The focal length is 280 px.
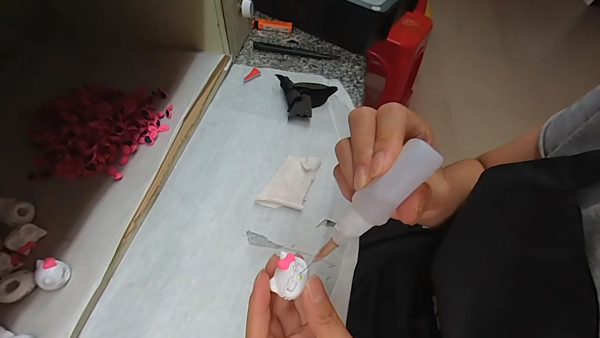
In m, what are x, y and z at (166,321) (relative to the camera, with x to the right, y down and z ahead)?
(-0.117, 0.133, 0.241)

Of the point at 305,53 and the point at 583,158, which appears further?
the point at 305,53

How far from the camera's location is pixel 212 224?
298mm

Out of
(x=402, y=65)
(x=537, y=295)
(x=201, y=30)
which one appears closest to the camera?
(x=537, y=295)

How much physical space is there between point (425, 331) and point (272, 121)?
311mm

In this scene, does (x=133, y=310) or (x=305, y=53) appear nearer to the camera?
(x=133, y=310)

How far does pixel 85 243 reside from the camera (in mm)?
265

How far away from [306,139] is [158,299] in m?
0.24

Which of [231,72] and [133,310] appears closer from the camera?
[133,310]

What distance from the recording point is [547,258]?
0.613ft

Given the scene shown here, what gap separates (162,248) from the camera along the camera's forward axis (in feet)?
0.92

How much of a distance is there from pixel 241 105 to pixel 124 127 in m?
0.15

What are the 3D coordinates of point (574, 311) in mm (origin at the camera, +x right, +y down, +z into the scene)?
(163, 85, 164)

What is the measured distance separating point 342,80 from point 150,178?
0.33 meters

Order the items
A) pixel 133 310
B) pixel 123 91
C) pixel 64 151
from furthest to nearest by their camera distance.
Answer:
pixel 123 91 → pixel 64 151 → pixel 133 310

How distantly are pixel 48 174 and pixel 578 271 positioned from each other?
0.47 metres

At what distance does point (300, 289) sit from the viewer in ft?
0.55

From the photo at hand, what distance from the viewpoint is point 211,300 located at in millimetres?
254

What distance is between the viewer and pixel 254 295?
0.527ft

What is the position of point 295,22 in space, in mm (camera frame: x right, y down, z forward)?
(-9, -295, 555)

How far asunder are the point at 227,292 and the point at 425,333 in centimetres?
20.7

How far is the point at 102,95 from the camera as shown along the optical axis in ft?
1.22

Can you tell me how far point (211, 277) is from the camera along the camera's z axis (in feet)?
0.87
